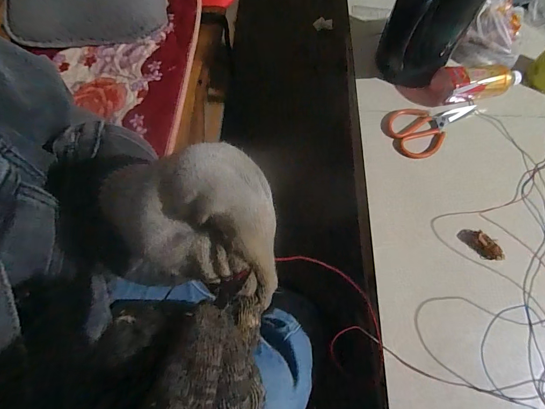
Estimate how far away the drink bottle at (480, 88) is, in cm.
65.8
